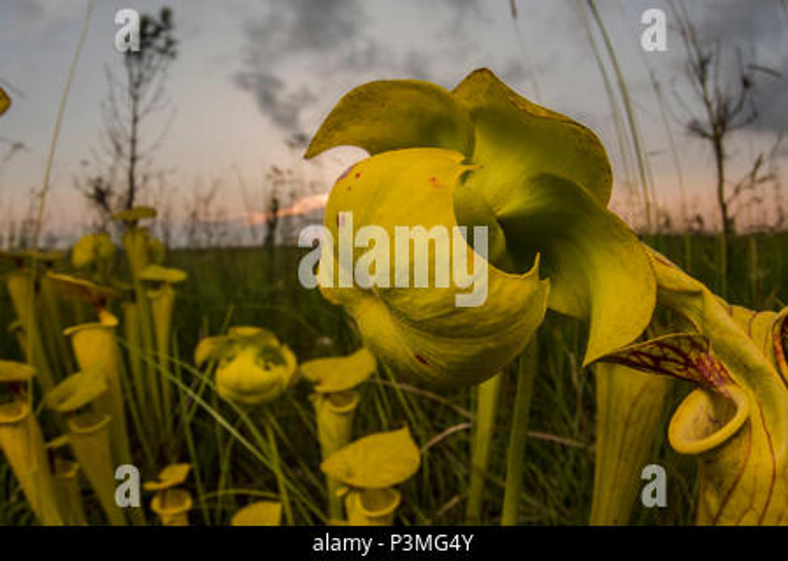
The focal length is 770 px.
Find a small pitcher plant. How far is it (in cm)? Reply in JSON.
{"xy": [337, 405], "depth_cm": 64.9}
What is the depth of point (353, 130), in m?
0.34
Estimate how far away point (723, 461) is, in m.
0.33
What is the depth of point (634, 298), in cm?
30.7
